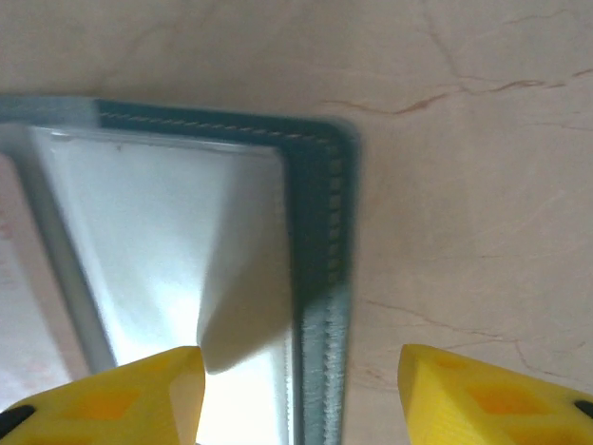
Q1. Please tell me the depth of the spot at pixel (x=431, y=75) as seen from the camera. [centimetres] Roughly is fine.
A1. That's 9 centimetres.

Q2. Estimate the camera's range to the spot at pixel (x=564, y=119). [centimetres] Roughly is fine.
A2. Somewhere near 9 centimetres.

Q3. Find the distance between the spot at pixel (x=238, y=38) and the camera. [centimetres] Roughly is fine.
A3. 8 centimetres, roughly.

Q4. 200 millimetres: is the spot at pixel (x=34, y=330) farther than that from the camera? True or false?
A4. false

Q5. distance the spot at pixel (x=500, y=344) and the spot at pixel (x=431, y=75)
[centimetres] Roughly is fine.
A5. It's about 9 centimetres.

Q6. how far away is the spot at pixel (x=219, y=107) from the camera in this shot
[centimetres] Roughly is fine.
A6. That's 9 centimetres.

